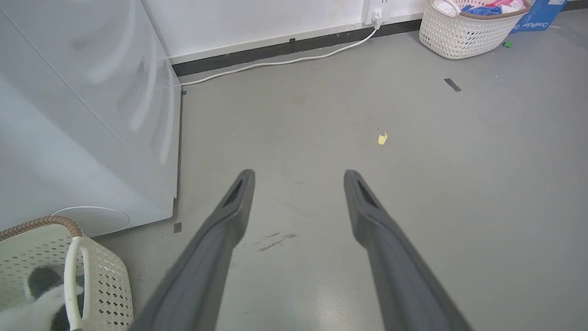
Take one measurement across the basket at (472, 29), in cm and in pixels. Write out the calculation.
Actual span ≈ 28.3 cm
Endpoints: (420, 29), (511, 29)
Apparent span = 511 - 420 = 91 px
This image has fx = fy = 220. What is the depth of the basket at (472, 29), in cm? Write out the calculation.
Depth = focal length × actual span / apparent span = 220 × 28.3 / 91 = 68.4 cm
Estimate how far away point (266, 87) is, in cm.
70.5
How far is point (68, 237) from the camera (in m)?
0.33
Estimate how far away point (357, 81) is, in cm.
70.3
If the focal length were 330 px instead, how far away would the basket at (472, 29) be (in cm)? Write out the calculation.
Depth = focal length × actual span / apparent span = 330 × 28.3 / 91 = 102.6 cm
